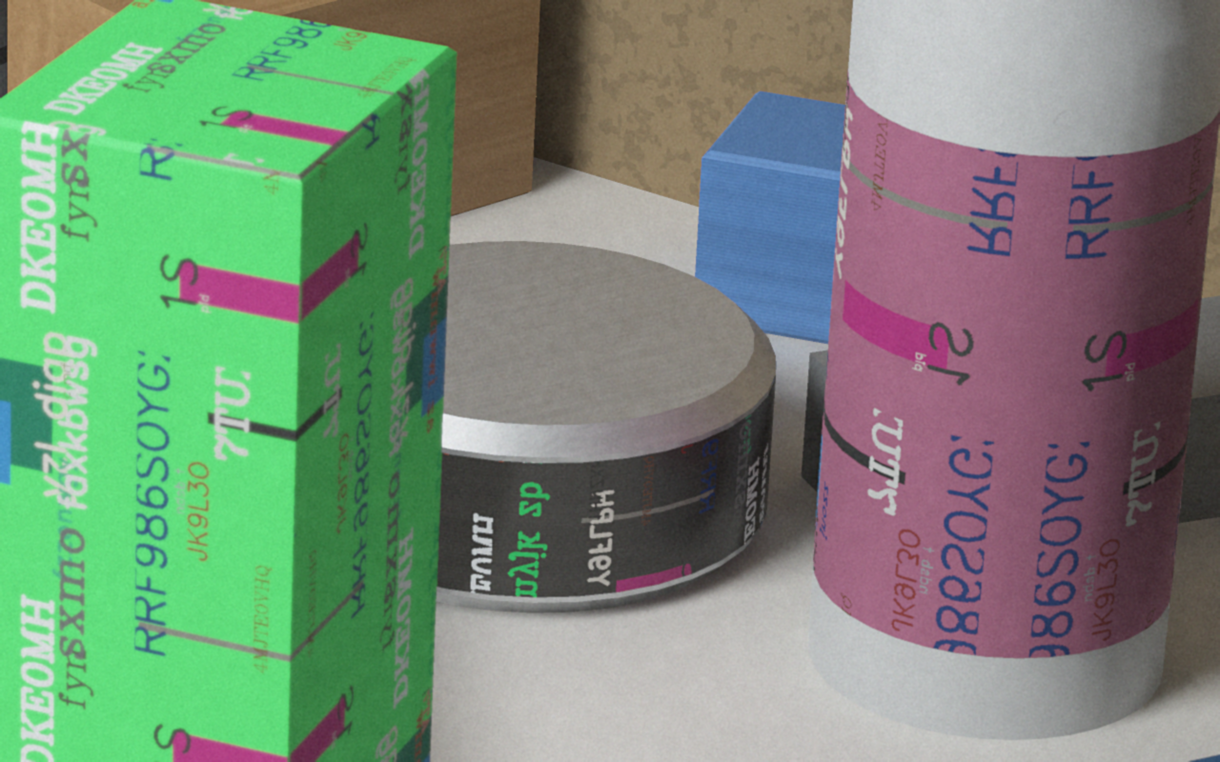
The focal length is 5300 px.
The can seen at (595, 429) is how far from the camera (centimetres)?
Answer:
87.9
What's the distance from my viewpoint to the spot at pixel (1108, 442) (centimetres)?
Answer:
84.1
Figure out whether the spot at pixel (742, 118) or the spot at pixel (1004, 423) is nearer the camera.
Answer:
spot at pixel (1004, 423)
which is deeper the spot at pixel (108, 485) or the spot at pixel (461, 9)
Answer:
spot at pixel (461, 9)
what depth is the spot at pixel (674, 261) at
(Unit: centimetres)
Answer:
103.0
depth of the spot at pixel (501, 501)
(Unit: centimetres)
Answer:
87.9
